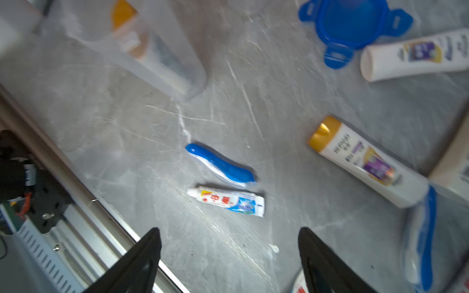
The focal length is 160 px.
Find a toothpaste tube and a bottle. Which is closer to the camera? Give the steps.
Toothpaste tube: pixel (240, 202), depth: about 21.7 cm
Bottle: pixel (394, 57), depth: about 18.5 cm
Depths: 18.5 < 21.7
Answer: bottle
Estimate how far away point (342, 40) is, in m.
0.215
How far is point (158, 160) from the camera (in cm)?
25.4
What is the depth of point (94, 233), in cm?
26.4
